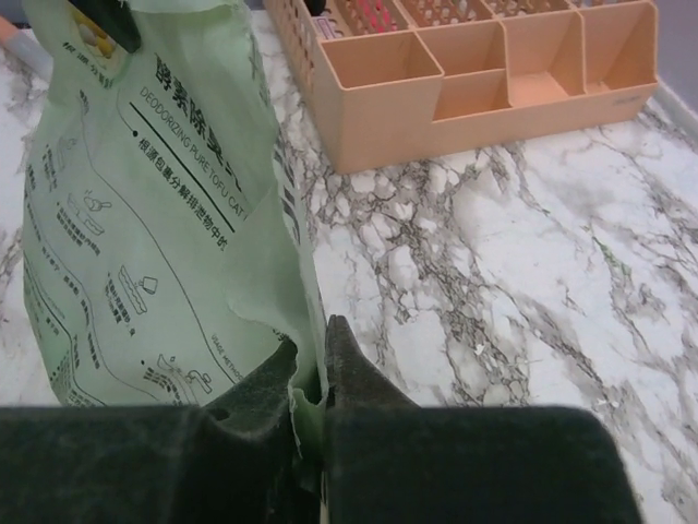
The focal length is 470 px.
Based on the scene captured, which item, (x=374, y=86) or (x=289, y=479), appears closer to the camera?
(x=289, y=479)

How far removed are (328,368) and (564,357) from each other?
28.6cm

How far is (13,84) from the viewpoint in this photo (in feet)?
1.508

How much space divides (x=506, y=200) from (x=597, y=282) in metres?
0.100

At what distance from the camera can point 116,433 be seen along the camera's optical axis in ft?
0.107

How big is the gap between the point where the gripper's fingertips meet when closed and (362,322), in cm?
19.2

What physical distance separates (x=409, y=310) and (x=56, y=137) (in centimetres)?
24.1

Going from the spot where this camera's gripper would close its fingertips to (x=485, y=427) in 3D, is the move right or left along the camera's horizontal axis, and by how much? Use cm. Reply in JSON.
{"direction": "right", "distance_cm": 1.6}

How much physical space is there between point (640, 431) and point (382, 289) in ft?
0.639

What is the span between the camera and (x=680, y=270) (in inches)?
15.10

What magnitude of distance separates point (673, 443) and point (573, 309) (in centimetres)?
10.6

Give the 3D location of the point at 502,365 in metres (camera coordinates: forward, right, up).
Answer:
(0.328, 0.106, -0.071)

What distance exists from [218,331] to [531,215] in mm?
322

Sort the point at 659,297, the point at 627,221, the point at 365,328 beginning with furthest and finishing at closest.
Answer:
the point at 627,221 → the point at 659,297 → the point at 365,328

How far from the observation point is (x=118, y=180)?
0.642 ft

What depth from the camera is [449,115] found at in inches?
16.75

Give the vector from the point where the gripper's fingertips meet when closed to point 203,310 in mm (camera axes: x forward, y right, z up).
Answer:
(18, -45, 3)

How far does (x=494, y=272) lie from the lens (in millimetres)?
370

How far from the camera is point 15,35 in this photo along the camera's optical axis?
481 millimetres

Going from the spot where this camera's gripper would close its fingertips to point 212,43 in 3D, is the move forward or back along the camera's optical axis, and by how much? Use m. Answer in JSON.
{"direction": "back", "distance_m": 0.022}

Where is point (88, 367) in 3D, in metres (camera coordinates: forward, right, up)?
(0.201, -0.112, -0.045)

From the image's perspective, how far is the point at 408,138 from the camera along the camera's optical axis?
405 mm

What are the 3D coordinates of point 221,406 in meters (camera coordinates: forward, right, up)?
(0.078, -0.021, -0.024)

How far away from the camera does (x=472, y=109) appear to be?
434 millimetres

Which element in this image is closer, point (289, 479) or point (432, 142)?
point (289, 479)

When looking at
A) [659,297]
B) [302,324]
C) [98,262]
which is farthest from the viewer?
[659,297]

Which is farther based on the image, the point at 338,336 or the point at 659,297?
the point at 659,297
